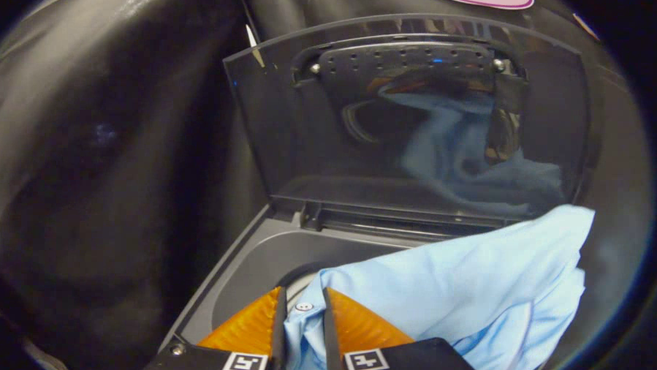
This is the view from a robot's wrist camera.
Operator: is the top-loading washing machine at [243, 266] more distant from the lens than the spot at pixel [226, 152]
Yes or no?
Robot: no
Operator: is the spot at pixel [236, 194] more distant from the lens than the spot at pixel [190, 69]
Yes or no?
Robot: yes
Operator: is the spot at pixel [169, 53] more distant from the lens than the spot at pixel [175, 275]
Yes or no?
Robot: no
Operator: From where this photo was taken, how far away is the spot at pixel [172, 74] in centimeters? No need to be exact.
Robot: Roughly 29 cm from the viewpoint.
Operator: What's the 3D distance the spot at pixel [172, 74] to the top-loading washing machine at [243, 266] in centimeters? No need to be exact.
Robot: Roughly 36 cm.
Operator: How far off is the spot at pixel [156, 283] from whoever took this picture in centimeters? No need to be exact.
Robot: It's roughly 32 cm from the lens.
Operator: How far is it from the spot at pixel [156, 283] over to the spot at pixel [169, 53] in centimeters? No need to be exact.
Robot: I get 46 cm.
